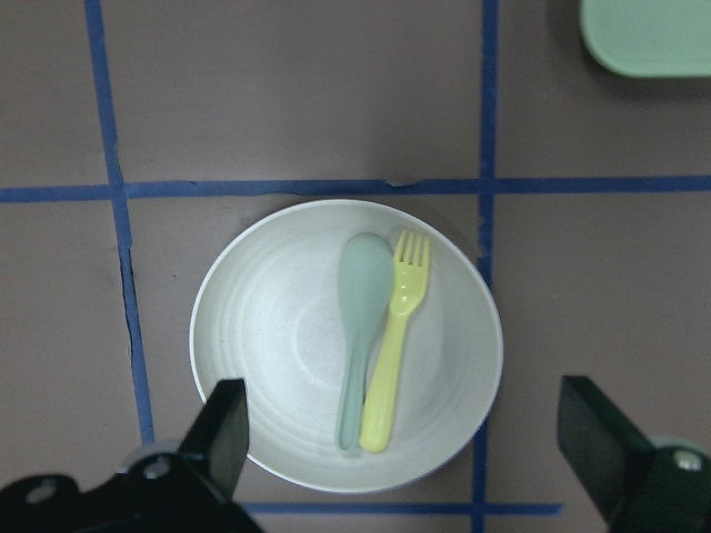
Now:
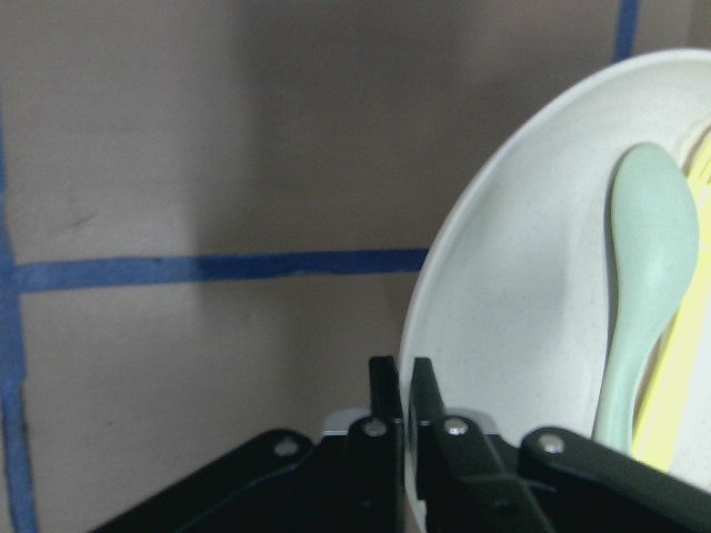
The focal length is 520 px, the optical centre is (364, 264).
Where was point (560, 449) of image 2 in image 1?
on the gripper
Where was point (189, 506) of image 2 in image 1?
on the gripper
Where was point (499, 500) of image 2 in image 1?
on the gripper
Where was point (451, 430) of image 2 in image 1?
on the gripper
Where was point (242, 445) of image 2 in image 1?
on the gripper
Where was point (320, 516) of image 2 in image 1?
on the gripper
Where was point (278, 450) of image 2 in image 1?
on the gripper
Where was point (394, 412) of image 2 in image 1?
on the gripper
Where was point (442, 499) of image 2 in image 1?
on the gripper
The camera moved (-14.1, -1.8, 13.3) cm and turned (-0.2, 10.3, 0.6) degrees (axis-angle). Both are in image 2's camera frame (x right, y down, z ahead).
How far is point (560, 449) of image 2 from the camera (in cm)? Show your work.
Match in image 1: it moves with the camera, so can't triangulate
Depth by eye: about 10.3 cm
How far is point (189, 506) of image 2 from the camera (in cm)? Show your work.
Match in image 1: it moves with the camera, so can't triangulate
Depth by eye: about 8.9 cm
